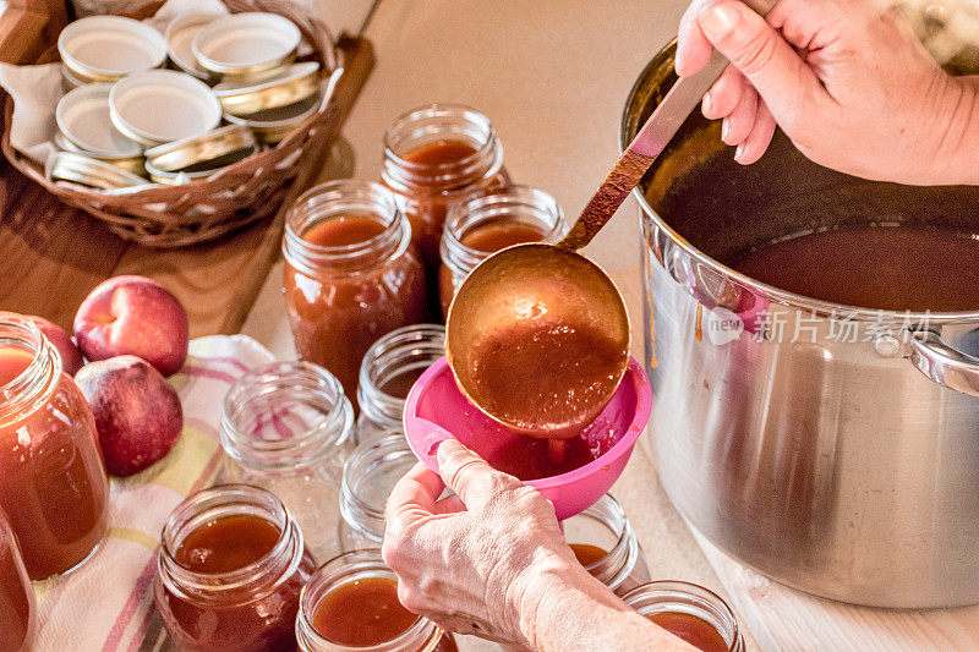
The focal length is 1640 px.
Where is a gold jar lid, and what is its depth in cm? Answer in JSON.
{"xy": [201, 166], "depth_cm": 111.4}
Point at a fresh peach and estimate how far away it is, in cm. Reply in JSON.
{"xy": [131, 412], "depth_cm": 92.5}
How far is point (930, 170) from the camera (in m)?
0.832
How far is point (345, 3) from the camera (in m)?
1.311
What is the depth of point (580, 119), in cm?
127.7
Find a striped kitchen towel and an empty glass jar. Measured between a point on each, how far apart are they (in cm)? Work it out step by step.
Striped kitchen towel: at (143, 514), depth ≈ 91.7 cm
Empty glass jar: at (291, 443), depth ≈ 92.3 cm
Difference in the image plane ≈ 9.1 cm
Depth difference = 92.3 − 91.7 = 0.6 cm
Straight-line distance = √(difference in the image plane² + depth difference²) = √(9.1² + 0.6²) = 9.1 cm
